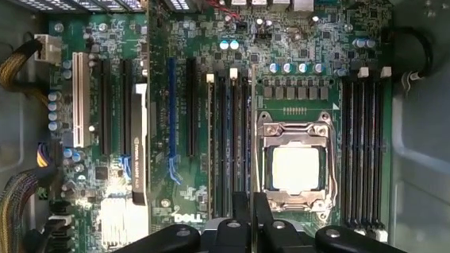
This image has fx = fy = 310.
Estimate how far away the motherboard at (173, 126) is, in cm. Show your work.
Physical size ≈ 31.8 cm
Edges: (51, 132), (389, 117)
Size in pixels = √((389 − 51)² + (132 − 117)²) = 338 px
Distance = focal length × physical size ÷ size in pixels = 310 × 31.8 ÷ 338 = 29.2 cm
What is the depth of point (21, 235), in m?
0.22
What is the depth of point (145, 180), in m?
0.23
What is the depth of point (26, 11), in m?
0.27
